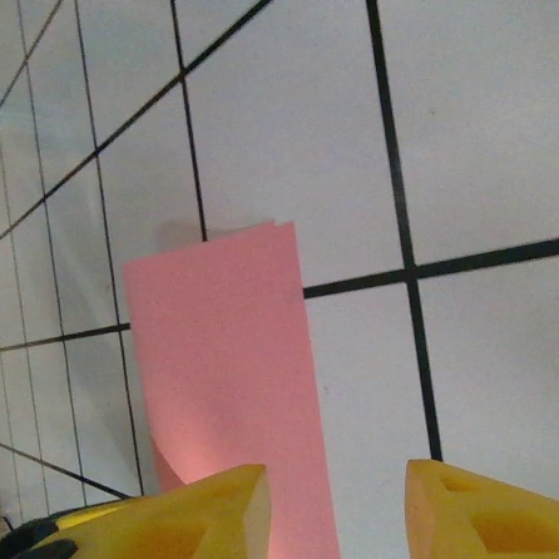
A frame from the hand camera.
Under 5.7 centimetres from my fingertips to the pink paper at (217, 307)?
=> no
